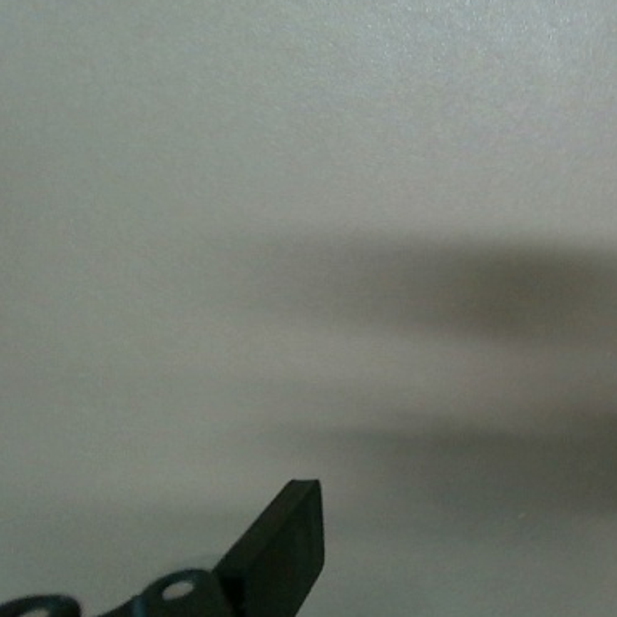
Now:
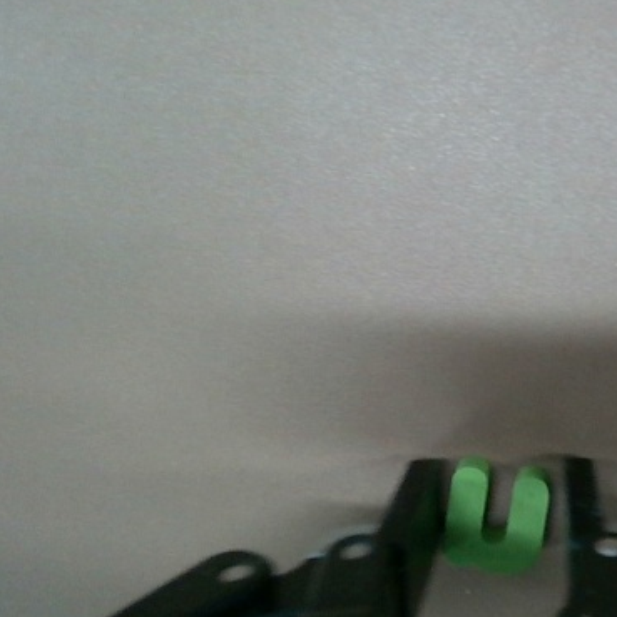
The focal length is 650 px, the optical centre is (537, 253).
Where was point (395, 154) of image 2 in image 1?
[611, 85]
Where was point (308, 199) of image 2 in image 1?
[548, 117]
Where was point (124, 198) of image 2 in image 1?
[410, 116]
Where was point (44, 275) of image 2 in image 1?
[351, 174]
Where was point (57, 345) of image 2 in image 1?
[363, 224]
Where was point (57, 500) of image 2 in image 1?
[367, 333]
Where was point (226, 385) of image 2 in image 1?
[488, 250]
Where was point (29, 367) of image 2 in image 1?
[342, 240]
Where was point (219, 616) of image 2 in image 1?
on the gripper
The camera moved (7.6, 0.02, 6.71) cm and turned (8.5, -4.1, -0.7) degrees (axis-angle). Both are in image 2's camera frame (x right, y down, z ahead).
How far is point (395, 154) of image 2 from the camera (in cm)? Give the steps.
Match in image 1: (611, 85)
Lens distortion: small
Corrected for the turn = (611, 85) rotated by (-8.5, 4.1, 0.7) degrees = (657, 185)
Disparity in x = 657 - 395 = 262 px
Pixels from centre = 657 - 537 = 120 px
Depth = (focal length × move right - pixels from centre × move ahead) / disparity = (650 × 7.6 - 120 × 6.71) / 262 = (4940 - 805.2) / 262 = 4134.8 / 262 = 15.8 cm
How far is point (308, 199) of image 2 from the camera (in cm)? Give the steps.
Match in image 1: (548, 117)
Lens distortion: small
Corrected for the turn = (548, 117) rotated by (-8.5, 4.1, 0.7) degrees = (595, 215)
Disparity in x = 595 - 308 = 287 px
Pixels from centre = 595 - 537 = 58 px
Depth = (focal length × move right - pixels from centre × move ahead) / disparity = (650 × 7.6 - 58 × 6.71) / 287 = (4940 - 389.18) / 287 = 4550.82 / 287 = 15.9 cm
